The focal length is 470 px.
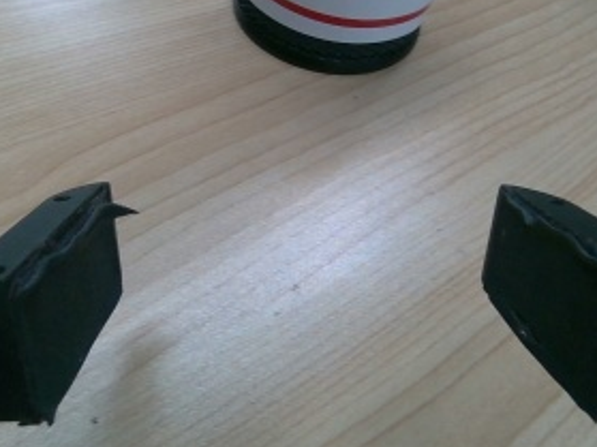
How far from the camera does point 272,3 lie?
170 mm

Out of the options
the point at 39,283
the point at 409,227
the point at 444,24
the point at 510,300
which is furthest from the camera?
the point at 444,24

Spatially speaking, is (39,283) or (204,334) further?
(204,334)

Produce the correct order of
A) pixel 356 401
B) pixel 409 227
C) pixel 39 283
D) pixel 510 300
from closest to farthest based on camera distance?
pixel 39 283 → pixel 510 300 → pixel 356 401 → pixel 409 227

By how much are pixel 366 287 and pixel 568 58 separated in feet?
0.524

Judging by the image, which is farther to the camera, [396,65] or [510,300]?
[396,65]

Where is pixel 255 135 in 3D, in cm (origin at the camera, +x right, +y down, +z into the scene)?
(-1.5, -3.1, 16.4)

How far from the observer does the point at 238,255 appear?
5.47 inches

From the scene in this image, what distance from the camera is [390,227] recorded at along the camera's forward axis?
0.502 feet

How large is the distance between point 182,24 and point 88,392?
146 millimetres

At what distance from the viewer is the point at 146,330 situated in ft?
0.404

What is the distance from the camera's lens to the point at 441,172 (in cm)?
16.9

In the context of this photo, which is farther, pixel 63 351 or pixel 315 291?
pixel 315 291

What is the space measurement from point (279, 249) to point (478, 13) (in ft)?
0.542

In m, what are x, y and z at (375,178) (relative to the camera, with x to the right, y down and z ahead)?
(0.026, -0.016, 0.162)

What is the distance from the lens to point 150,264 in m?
0.133

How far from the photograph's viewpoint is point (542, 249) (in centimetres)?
8.5

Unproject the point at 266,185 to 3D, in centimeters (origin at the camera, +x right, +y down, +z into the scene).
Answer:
(-1.1, -1.3, 15.4)

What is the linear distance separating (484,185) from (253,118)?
0.086 m

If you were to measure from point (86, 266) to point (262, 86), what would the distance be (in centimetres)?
11.5

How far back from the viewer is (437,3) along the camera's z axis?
0.737 feet

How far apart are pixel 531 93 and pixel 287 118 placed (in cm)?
10.8

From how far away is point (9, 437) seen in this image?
10.6 cm
